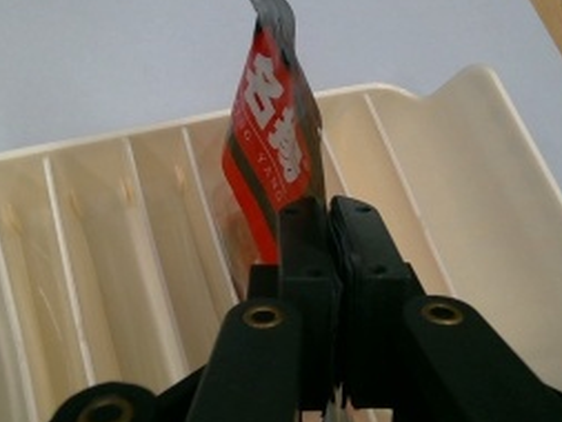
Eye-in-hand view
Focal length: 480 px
What's the depth of the cream slotted tray near x=534, y=272 in this frame? Use a full sentence. -> The camera sees the cream slotted tray near x=534, y=272 at a depth of 19.1 cm.
what is distance of point x=192, y=212 to the camera
Use a full sentence. -> Looking through the camera, point x=192, y=212 is about 22.7 cm away.
Is it more than 7 cm from the camera to point x=298, y=163? Answer yes or no. -> Yes.
what is distance between the cream slotted tray near x=534, y=272 and point x=352, y=229
Use a full sentence. -> Taking depth into account, the cream slotted tray near x=534, y=272 and point x=352, y=229 are 13.7 cm apart.
Work out how far point x=352, y=229 is from the camera's viewpoint. Use a full sentence. -> The camera's distance to point x=352, y=229 comes out to 8.8 cm.
